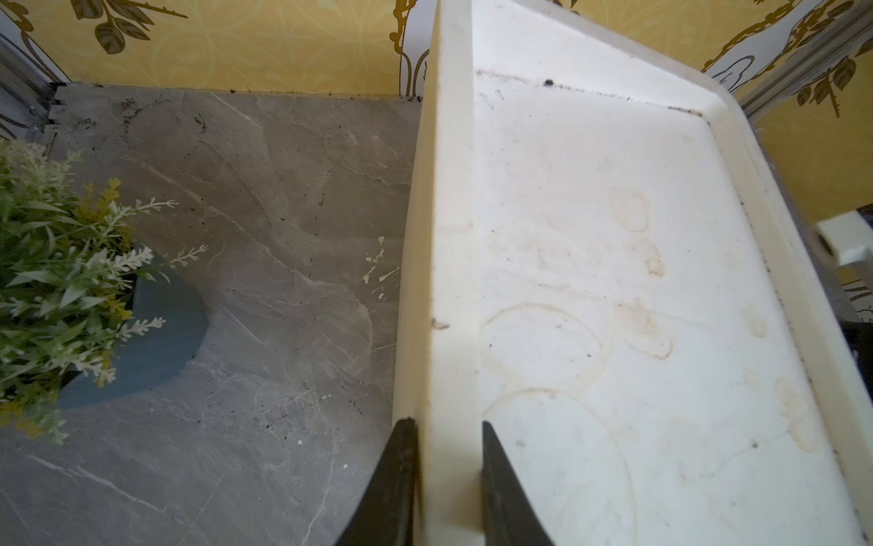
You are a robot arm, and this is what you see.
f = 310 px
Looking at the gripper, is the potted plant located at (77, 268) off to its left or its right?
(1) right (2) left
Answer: (2) left
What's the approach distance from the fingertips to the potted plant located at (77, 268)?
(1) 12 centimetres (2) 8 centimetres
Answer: (2) 8 centimetres
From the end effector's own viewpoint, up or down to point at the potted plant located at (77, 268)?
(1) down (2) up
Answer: (2) up
